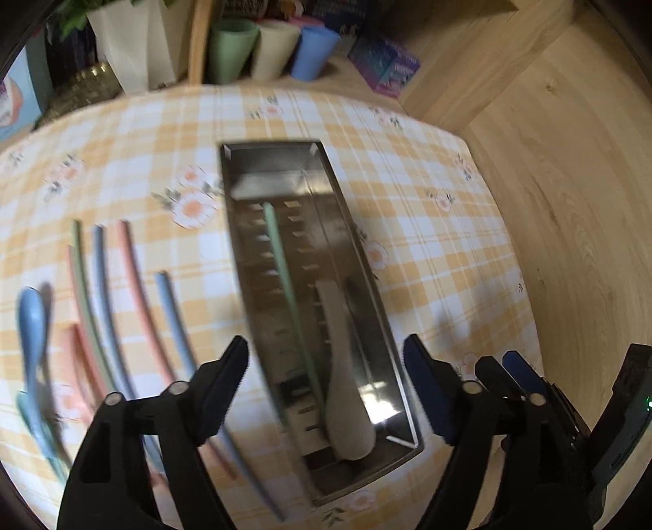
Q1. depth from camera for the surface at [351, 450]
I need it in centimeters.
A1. The depth is 15.5 centimeters.

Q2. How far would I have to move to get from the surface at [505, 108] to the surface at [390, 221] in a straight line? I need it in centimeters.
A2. The distance is about 41.4 centimeters.

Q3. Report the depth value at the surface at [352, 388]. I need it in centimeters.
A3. Close to 17.4 centimeters.

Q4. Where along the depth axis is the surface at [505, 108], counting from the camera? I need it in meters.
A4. The surface at [505, 108] sits about 0.331 meters away.

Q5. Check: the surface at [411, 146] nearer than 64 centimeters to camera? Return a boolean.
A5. true

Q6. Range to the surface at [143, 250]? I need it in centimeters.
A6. Close to 16.7 centimeters.

